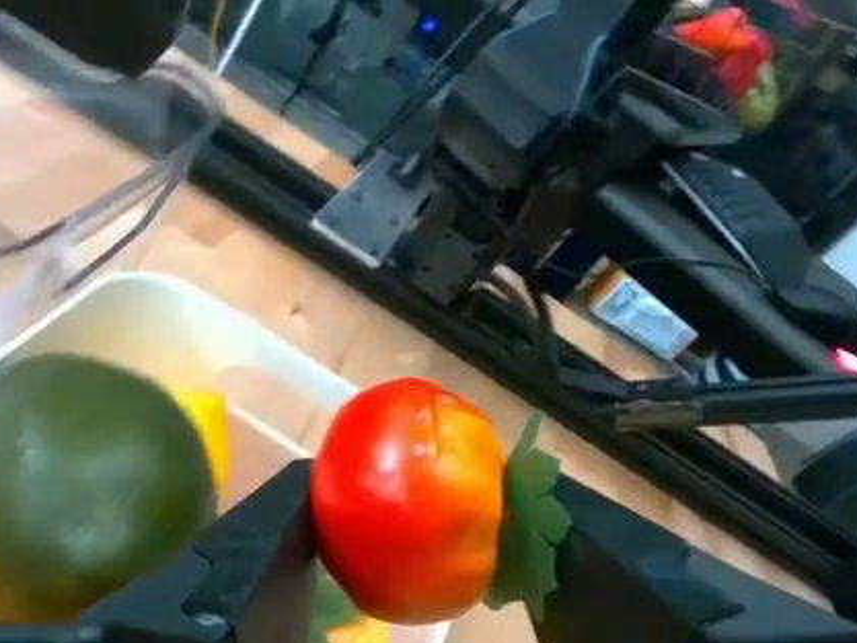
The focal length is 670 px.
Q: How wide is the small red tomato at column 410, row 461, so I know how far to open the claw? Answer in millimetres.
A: 26 millimetres
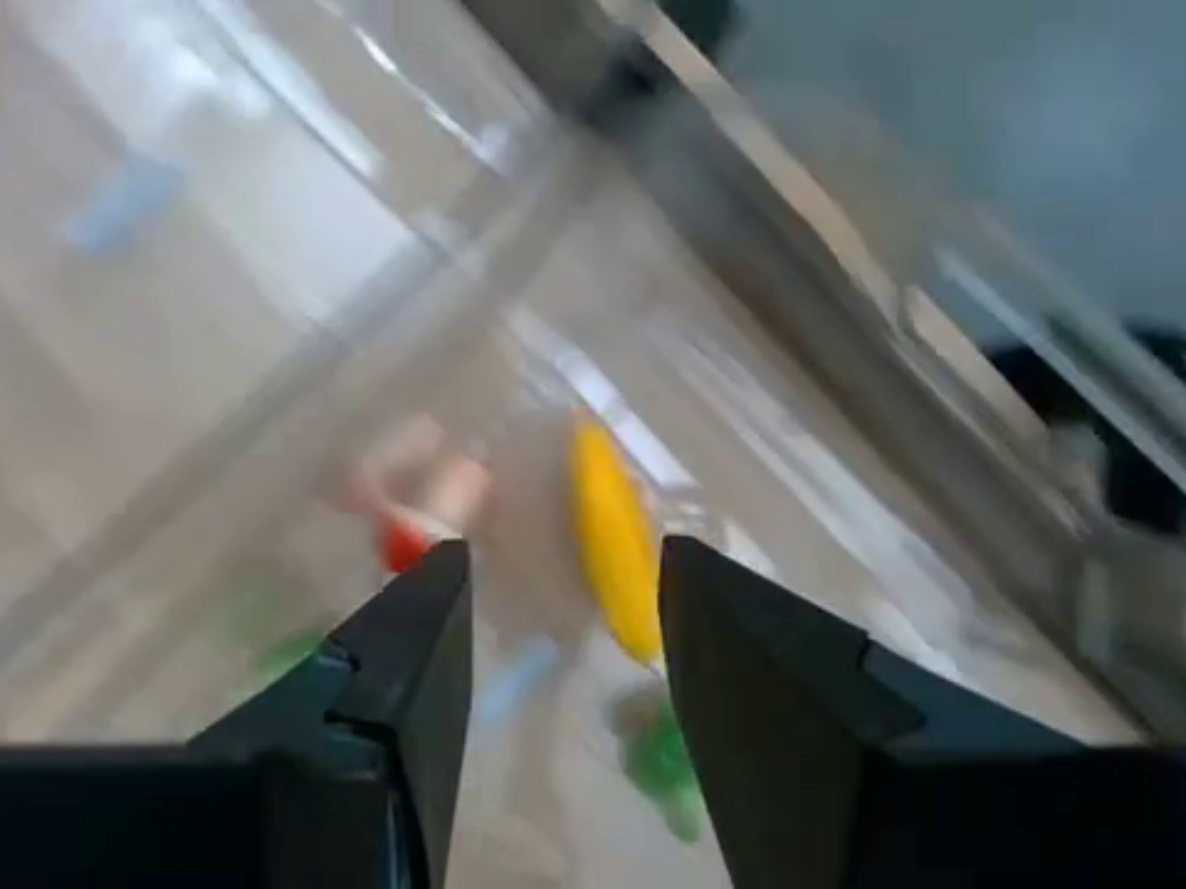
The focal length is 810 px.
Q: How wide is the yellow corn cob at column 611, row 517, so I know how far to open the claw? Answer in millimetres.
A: 18 millimetres
